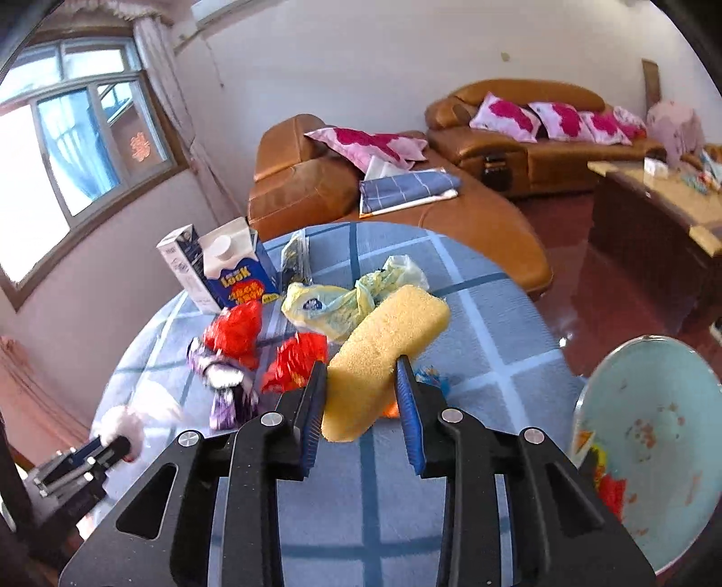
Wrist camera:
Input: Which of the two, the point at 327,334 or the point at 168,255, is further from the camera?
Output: The point at 168,255
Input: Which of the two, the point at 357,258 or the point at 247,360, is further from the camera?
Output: The point at 357,258
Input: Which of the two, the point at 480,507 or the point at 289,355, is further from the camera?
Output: The point at 289,355
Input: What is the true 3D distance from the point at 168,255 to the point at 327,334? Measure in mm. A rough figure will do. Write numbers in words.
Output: Two hundred fifty-three millimetres
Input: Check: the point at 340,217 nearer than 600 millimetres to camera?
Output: No
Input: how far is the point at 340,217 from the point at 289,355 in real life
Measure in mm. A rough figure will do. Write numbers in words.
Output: Nine hundred sixty-two millimetres
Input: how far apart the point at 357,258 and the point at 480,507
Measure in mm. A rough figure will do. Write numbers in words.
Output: Three hundred thirty-four millimetres
